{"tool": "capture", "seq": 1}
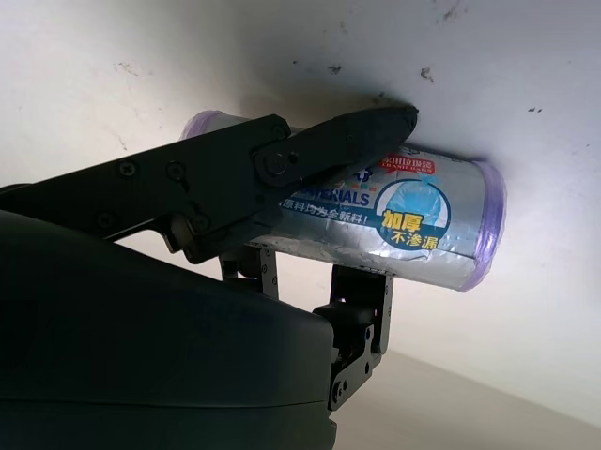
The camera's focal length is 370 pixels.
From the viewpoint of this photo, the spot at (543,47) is 96 millimeters away.
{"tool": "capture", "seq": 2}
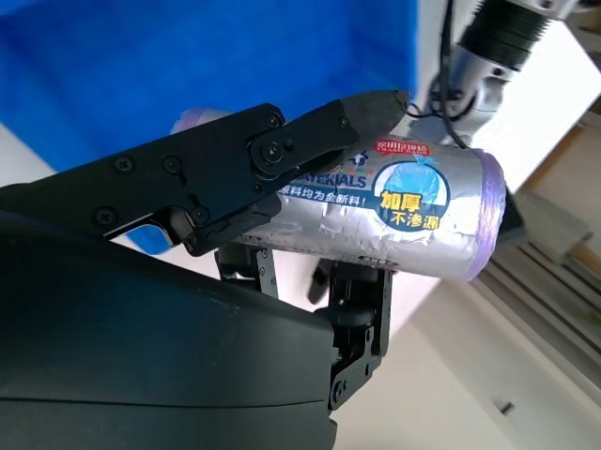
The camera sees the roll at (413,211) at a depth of 104 millimeters.
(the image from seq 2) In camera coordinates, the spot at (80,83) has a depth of 245 millimeters.
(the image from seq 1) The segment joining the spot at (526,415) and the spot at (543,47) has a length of 636 millimeters.
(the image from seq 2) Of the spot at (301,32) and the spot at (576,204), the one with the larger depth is the spot at (576,204).
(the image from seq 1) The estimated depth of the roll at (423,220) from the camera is 107 millimeters.
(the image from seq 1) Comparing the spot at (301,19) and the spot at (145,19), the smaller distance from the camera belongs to the spot at (301,19).
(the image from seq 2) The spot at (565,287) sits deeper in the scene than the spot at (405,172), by 1794 millimeters.
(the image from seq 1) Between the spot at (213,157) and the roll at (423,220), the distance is 62 millimeters.
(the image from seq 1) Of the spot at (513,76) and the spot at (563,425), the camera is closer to the spot at (513,76).
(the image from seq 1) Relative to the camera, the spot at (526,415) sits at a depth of 560 millimeters.
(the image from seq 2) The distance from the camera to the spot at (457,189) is 105 millimeters.
